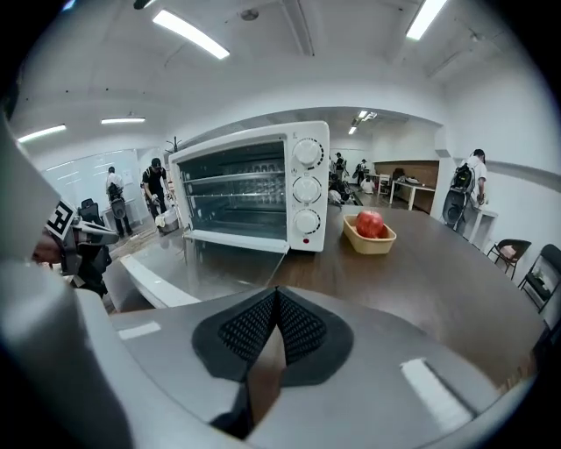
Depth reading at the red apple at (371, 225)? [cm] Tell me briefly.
Maybe 31.4 cm.

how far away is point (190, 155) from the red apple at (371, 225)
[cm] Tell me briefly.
Roughly 50.6 cm in a straight line.

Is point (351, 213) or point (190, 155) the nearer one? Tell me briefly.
The closer one is point (190, 155).

